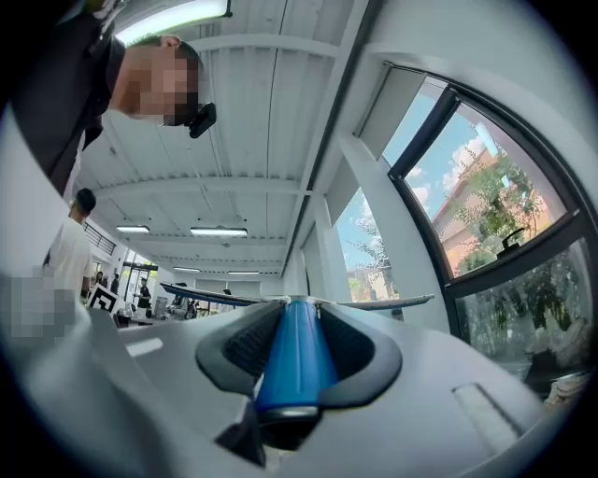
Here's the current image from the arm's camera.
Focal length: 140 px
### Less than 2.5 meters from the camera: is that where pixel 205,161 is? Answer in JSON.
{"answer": true}

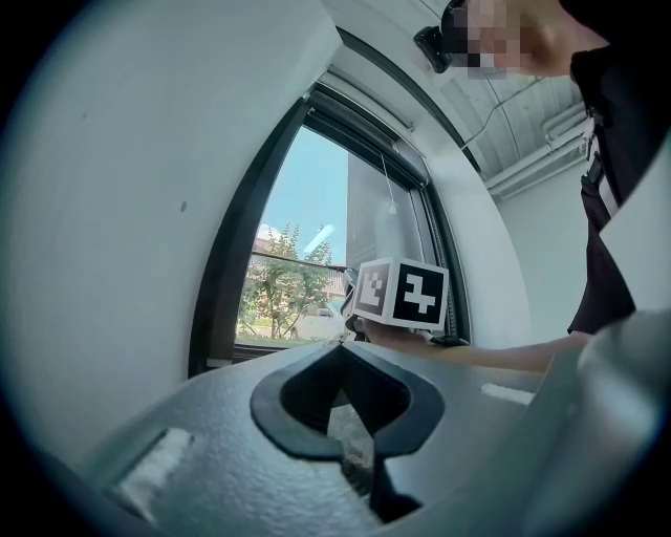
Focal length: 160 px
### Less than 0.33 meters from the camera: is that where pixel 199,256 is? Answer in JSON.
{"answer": true}

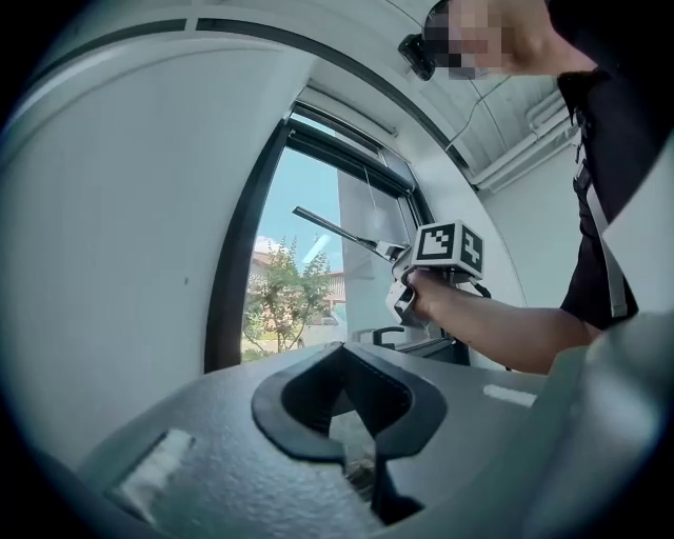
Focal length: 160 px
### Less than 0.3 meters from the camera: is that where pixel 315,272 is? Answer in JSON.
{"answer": false}

